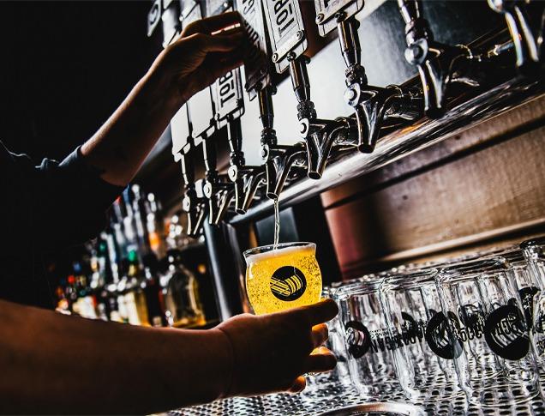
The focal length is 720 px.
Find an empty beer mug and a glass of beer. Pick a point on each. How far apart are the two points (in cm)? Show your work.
Empty beer mug: at (488, 332), depth ~ 73.1 cm
Glass of beer: at (282, 276), depth ~ 74.8 cm
Offset in the image plane ~ 21.5 cm
Depth offset = 74.8 - 73.1 = 1.7 cm
Straight-line distance = sqrt(offset in the image plane**2 + depth offset**2) = sqrt(21.5**2 + 1.7**2) = 21.6 cm
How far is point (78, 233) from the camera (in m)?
0.975
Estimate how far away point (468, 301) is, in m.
0.743
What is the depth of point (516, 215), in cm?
99.5
